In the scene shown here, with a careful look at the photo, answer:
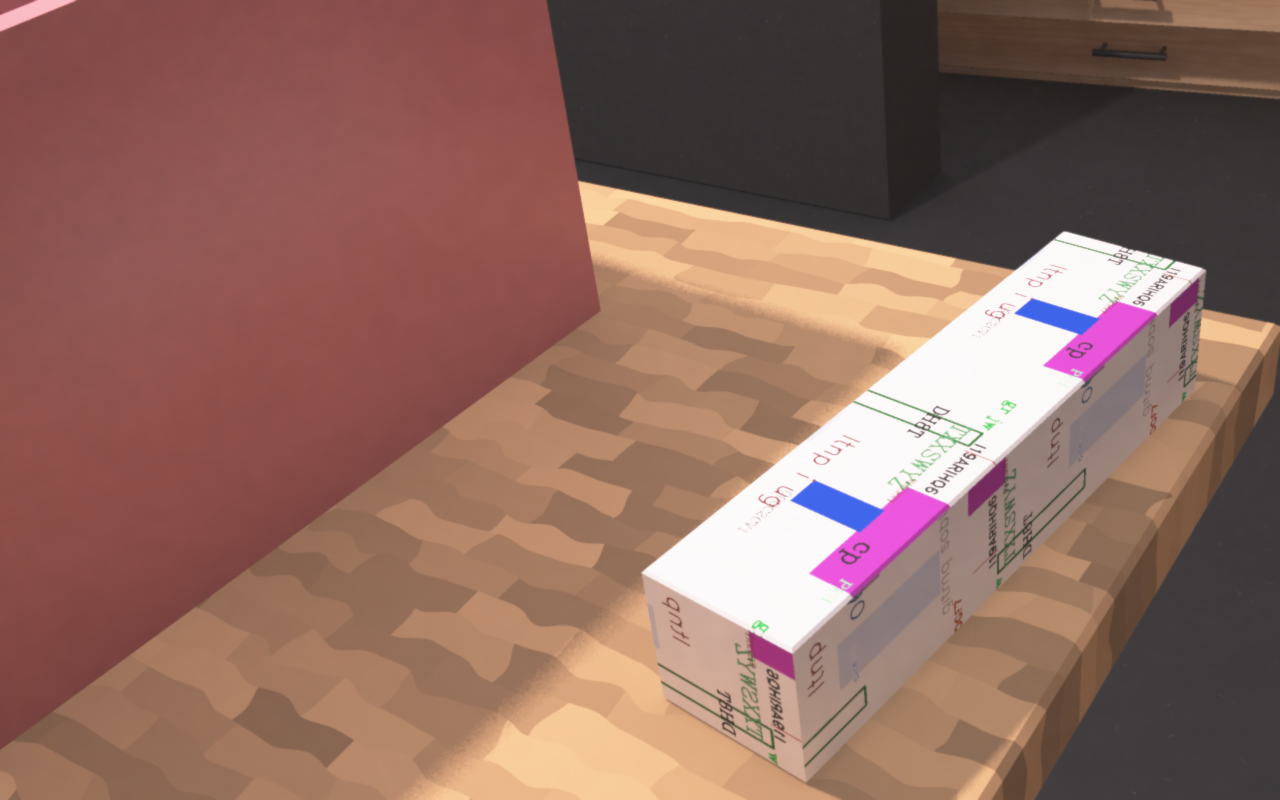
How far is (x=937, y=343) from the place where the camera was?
40.6cm

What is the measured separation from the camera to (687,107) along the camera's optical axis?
2061 mm

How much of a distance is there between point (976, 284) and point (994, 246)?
141.1 cm

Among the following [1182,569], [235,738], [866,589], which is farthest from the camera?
[1182,569]

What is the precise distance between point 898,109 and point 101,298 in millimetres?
1637

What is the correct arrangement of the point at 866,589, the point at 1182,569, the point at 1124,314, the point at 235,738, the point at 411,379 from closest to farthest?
1. the point at 866,589
2. the point at 235,738
3. the point at 1124,314
4. the point at 411,379
5. the point at 1182,569

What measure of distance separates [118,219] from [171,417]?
2.29 inches

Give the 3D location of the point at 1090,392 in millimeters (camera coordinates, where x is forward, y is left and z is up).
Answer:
(388, -119, 2)

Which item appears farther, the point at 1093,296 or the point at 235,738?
the point at 1093,296

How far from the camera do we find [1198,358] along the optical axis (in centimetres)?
45.8

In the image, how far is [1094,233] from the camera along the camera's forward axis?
6.119ft

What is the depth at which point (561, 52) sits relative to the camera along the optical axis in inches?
84.49

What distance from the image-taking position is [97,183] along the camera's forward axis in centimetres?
36.3

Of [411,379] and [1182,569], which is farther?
[1182,569]

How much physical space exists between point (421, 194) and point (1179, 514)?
24.1 centimetres

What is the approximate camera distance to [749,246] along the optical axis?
554mm

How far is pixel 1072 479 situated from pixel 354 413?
21.2cm

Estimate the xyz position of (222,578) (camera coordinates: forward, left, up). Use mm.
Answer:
(429, 122, -52)

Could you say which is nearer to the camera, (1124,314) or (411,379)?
(1124,314)

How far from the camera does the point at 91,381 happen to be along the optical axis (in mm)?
377

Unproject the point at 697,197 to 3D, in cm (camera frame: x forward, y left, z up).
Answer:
(209.5, -8.2, 28.8)

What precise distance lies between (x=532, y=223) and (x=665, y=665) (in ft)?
0.60

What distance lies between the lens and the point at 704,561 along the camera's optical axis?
345 millimetres
